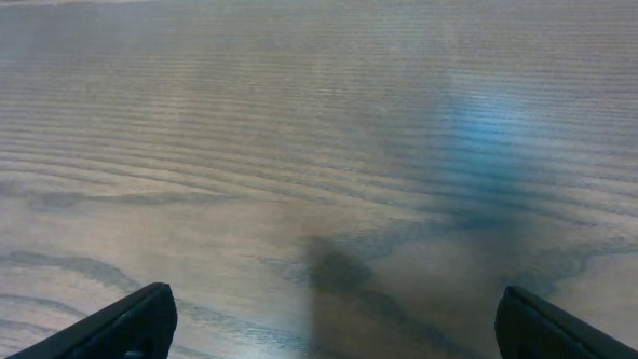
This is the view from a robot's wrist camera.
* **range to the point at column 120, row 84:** 0.284 m.
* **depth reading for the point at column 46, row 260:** 0.225 m.
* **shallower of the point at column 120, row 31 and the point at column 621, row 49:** The point at column 621, row 49.
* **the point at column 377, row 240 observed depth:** 0.186 m.
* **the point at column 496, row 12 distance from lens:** 0.236 m.
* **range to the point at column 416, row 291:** 0.171 m.
